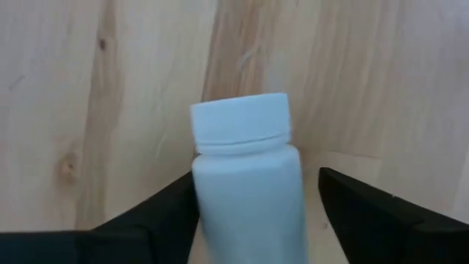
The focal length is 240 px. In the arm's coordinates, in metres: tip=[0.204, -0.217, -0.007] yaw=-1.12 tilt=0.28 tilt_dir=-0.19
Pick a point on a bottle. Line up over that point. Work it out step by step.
Bottle: pixel (246, 168)
Going straight down, the gripper lands at: (258, 176)
Offset right in the picture ≈ -0.013 m
Offset up in the picture ≈ 0.013 m
Picture right, in the arm's axes = (cos(yaw), sin(yaw)) = (cos(-1.12), sin(-1.12)) = (0.436, -0.900)
Picture up, in the arm's axes = (-sin(yaw), cos(yaw)) = (0.900, 0.436)
Move = offset right × picture right + offset up × picture up = -0.013 × (0.436, -0.900) + 0.013 × (0.900, 0.436) = (0.006, 0.017) m
Target = tip + move = (0.204, -0.217) + (0.006, 0.017) = (0.210, -0.200) m
Distance to move = √(0.006² + 0.017²) = 0.018 m
Already lined up (within 0.02 m)? 0.018 < 0.02, so yes
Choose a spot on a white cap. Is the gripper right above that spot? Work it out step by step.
White cap: pixel (242, 120)
Going straight down, the gripper lands at: (258, 176)
Offset right in the picture ≈ -0.013 m
Offset up in the picture ≈ 0.028 m
Picture right, in the arm's axes = (cos(yaw), sin(yaw)) = (cos(-1.12), sin(-1.12)) = (0.436, -0.900)
Picture up, in the arm's axes = (-sin(yaw), cos(yaw)) = (0.900, 0.436)
Move = offset right × picture right + offset up × picture up = -0.013 × (0.436, -0.900) + 0.028 × (0.900, 0.436) = (0.020, 0.024) m
Target = tip + move = (0.204, -0.217) + (0.020, 0.024) = (0.224, -0.193) m
Distance to move = √(0.020² + 0.024²) = 0.031 m
Lined up (within 0.02 m)? 0.031 ≥ 0.02, so no
